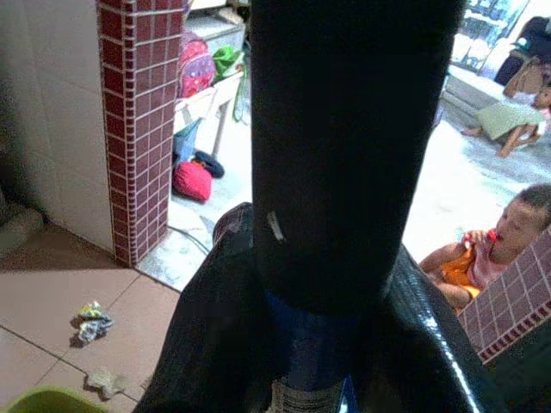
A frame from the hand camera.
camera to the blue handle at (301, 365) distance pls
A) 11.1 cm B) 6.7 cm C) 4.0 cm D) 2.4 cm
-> B) 6.7 cm
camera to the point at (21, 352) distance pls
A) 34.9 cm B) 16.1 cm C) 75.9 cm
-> C) 75.9 cm
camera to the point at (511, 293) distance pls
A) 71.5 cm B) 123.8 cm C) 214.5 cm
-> A) 71.5 cm
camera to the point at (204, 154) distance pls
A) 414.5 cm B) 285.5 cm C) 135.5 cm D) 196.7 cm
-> C) 135.5 cm
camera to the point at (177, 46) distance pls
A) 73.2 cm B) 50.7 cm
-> A) 73.2 cm
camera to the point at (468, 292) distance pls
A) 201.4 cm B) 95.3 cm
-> B) 95.3 cm
